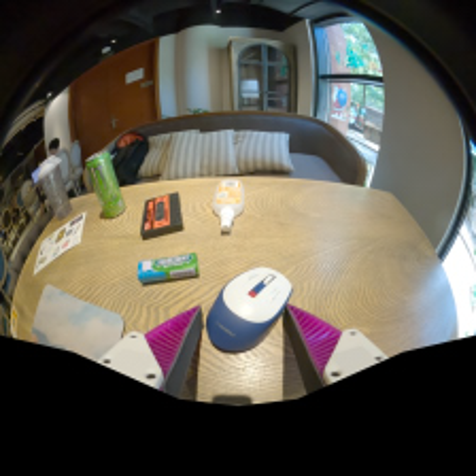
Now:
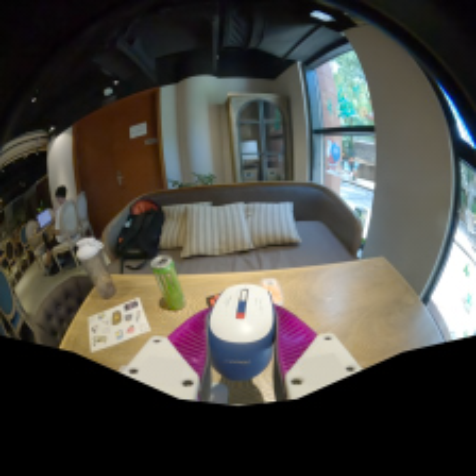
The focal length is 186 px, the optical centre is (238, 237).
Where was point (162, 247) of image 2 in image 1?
[143, 175]
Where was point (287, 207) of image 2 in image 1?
[282, 137]
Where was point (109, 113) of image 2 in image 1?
[106, 66]
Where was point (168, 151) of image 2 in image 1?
[165, 92]
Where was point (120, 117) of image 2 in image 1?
[117, 68]
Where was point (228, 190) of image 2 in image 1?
[218, 118]
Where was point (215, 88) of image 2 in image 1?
[217, 34]
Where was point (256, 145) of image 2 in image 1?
[257, 84]
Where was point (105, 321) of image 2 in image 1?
[51, 242]
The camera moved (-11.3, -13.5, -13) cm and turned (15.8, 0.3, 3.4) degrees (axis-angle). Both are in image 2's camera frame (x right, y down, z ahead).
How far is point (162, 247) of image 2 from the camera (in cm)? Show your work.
Same point in image 1: (143, 175)
Lens distortion: too large to triangulate
Depth by eye ~ 126.3 cm
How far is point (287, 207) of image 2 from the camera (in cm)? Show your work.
Same point in image 1: (282, 137)
Lens distortion: too large to triangulate
Depth by eye ~ 136.4 cm
